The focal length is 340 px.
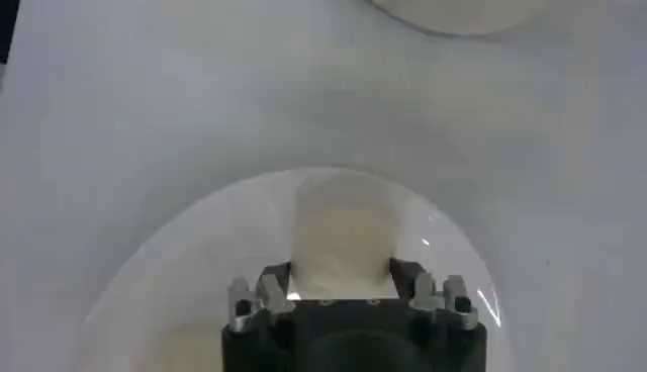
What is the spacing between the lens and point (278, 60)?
0.251m

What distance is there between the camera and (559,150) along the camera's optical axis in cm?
29.7

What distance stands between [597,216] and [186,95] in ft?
1.194

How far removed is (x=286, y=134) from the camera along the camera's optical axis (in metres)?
0.250

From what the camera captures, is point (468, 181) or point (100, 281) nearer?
point (100, 281)

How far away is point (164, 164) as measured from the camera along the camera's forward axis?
228 millimetres

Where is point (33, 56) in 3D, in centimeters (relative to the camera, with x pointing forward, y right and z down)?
(21.1, -18.7, -8.7)

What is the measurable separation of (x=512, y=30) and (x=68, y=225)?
0.376m

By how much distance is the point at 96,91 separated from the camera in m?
0.219

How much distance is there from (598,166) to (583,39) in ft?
0.384

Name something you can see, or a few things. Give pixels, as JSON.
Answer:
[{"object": "bun", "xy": [342, 233]}]

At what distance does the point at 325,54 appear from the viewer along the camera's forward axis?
258mm

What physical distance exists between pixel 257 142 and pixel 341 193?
0.235ft

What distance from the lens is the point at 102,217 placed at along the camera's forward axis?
0.716 ft

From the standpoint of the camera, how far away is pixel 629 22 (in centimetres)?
31.8

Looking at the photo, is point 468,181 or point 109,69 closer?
point 109,69

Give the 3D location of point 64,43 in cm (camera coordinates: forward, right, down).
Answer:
(21.6, -17.2, -9.7)
